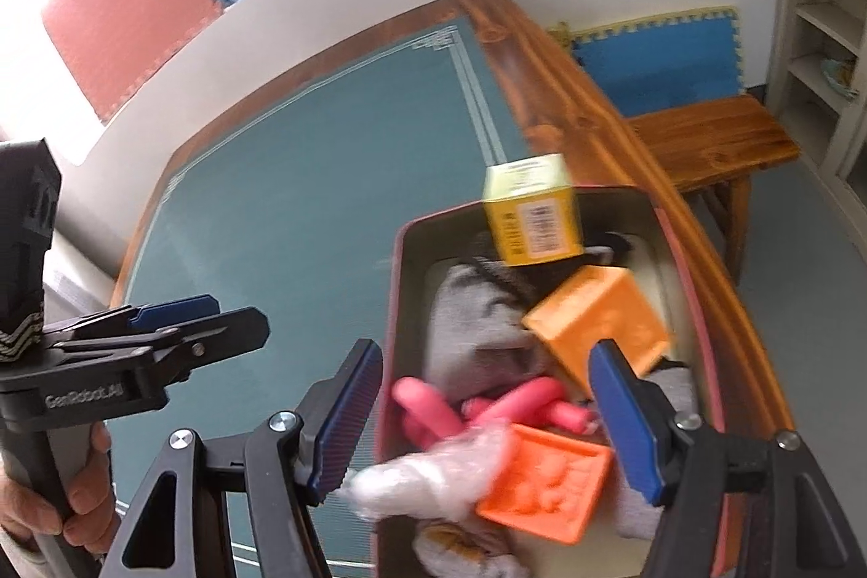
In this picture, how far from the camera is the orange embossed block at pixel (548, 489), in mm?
Somewhere near 153mm.
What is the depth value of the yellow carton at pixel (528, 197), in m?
The yellow carton at pixel (528, 197) sits about 0.191m away.
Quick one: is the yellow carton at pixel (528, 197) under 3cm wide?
no
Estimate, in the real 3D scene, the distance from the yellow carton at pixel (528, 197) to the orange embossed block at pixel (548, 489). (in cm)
The distance is about 14.7cm.
